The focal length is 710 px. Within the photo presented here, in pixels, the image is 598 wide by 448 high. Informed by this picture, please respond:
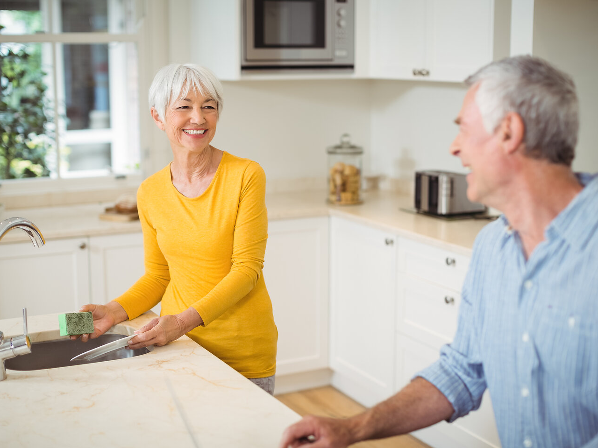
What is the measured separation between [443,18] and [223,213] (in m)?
1.76

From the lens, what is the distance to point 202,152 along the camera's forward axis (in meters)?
1.85

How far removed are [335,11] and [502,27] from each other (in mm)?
973

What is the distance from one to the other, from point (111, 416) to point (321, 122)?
2945 mm

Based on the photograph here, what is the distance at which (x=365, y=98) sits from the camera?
415 centimetres

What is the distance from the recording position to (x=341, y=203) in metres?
3.55

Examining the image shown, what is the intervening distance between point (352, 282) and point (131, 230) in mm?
1067

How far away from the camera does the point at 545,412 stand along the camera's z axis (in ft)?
3.88

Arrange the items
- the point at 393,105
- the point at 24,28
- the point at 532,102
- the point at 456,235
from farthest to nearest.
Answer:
the point at 393,105
the point at 24,28
the point at 456,235
the point at 532,102

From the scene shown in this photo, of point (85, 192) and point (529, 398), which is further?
point (85, 192)

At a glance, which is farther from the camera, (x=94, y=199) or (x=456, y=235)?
(x=94, y=199)

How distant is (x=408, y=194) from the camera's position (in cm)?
387

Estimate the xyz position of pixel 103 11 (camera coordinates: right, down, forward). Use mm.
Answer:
(-982, -1067, 3542)

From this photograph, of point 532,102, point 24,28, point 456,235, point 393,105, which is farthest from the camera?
point 393,105

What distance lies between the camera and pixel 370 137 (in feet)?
13.8

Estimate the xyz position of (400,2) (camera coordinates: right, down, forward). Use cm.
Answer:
(49, -106, 339)

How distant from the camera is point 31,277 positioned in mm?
2980

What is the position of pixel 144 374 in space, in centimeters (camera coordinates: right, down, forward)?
(-33, 32, 149)

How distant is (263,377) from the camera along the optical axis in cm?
188

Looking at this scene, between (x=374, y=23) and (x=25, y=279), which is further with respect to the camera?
(x=374, y=23)

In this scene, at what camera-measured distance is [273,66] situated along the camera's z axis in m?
3.46

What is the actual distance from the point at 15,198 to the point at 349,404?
193 centimetres

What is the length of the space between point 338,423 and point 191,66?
3.32 ft
